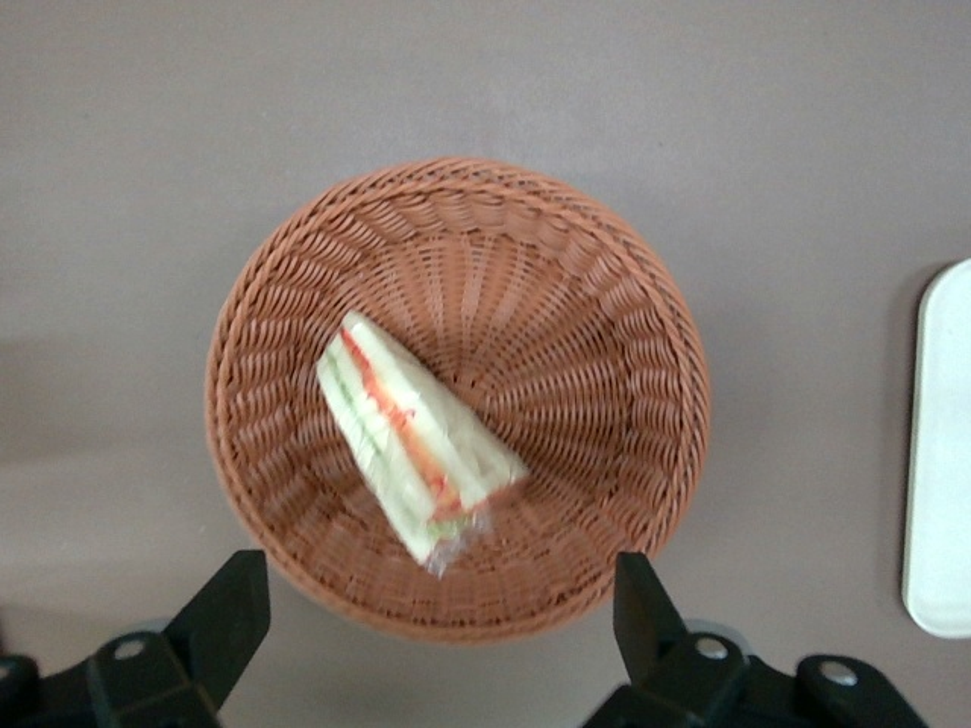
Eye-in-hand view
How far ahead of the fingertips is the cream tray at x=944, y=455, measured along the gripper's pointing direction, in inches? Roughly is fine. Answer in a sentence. The remaining forward travel before the fingers are even with the cream tray at x=944, y=455 is 9 inches.
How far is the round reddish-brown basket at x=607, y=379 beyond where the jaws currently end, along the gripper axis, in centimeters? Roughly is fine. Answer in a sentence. Ignoring sideways offset, the round reddish-brown basket at x=607, y=379 is ahead of the fingertips along the gripper's axis by 22 centimeters.
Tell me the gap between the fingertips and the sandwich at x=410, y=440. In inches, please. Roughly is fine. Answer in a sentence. Right now, the sandwich at x=410, y=440 is 5 inches from the gripper tips.
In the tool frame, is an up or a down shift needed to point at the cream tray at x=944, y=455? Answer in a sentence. In the tool frame, pointing straight at the cream tray at x=944, y=455 requires the gripper to move down.
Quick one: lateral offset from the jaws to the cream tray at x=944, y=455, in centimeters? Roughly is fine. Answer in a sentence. For the fingers to line up with the cream tray at x=944, y=455, the hand should shift 32 centimeters right.
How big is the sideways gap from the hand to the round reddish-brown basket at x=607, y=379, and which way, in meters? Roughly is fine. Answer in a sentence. The side-to-side move that centers the gripper on the round reddish-brown basket at x=607, y=379 is 0.09 meters right.
